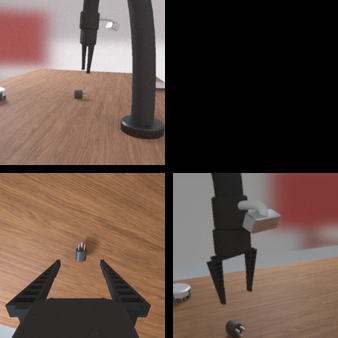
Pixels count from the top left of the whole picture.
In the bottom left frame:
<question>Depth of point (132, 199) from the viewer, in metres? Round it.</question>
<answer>I'd say 0.19 m.</answer>
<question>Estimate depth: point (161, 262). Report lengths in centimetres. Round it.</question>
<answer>Around 25 cm.</answer>
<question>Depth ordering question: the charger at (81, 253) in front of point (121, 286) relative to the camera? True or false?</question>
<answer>false</answer>
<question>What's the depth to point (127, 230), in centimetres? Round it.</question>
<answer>Maybe 22 cm.</answer>
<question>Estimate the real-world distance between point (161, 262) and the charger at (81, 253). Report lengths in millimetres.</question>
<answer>approx 205 mm</answer>
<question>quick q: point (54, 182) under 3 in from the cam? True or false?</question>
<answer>false</answer>
